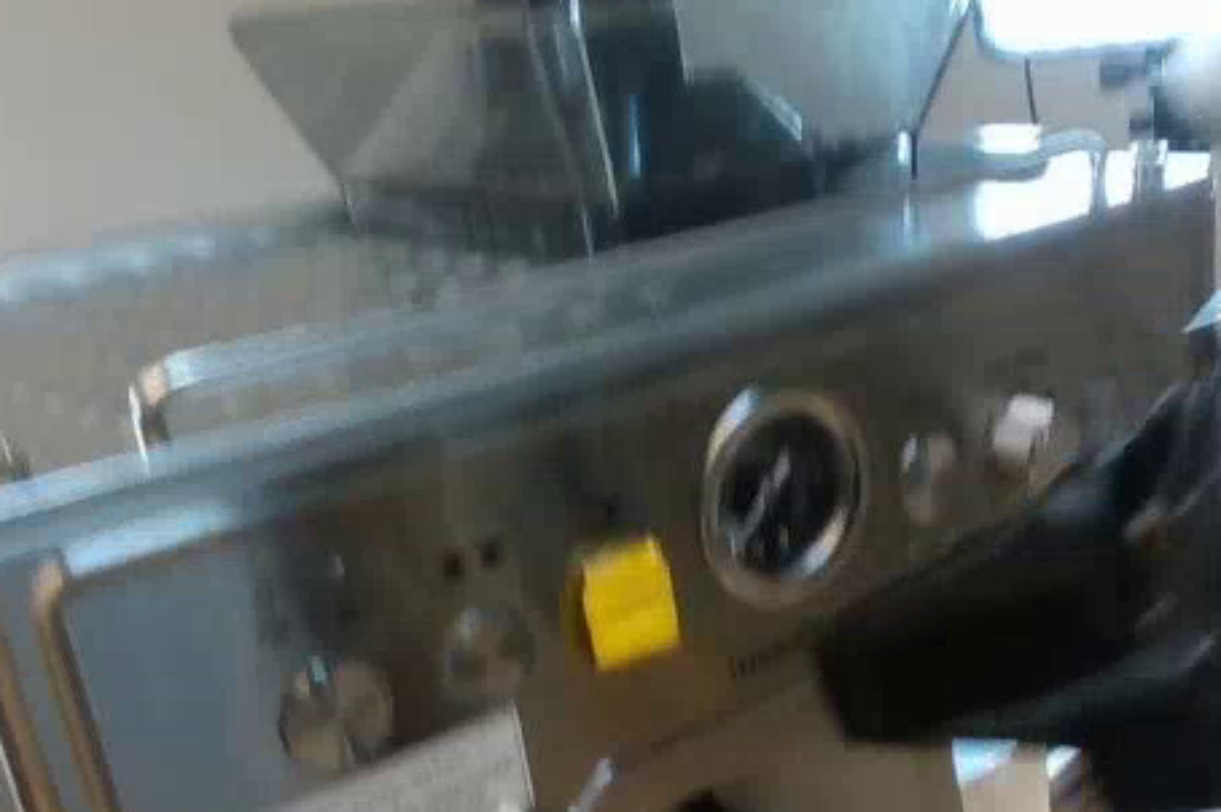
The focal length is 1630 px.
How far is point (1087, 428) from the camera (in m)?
0.403
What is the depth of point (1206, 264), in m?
0.424
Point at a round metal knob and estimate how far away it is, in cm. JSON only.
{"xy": [334, 713], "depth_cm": 27.2}
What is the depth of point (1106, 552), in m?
0.261
